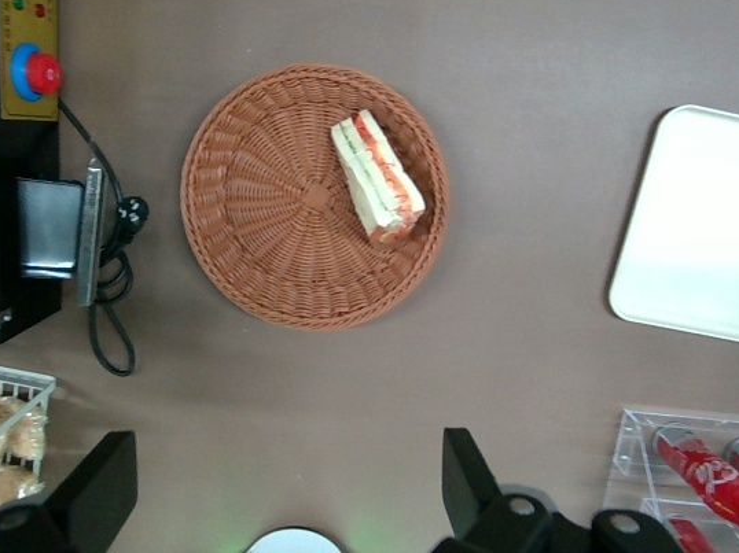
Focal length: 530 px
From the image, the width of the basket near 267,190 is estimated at 11.6 in.
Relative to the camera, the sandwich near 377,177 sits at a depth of 20.6 in.
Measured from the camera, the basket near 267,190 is 24.2 in away.
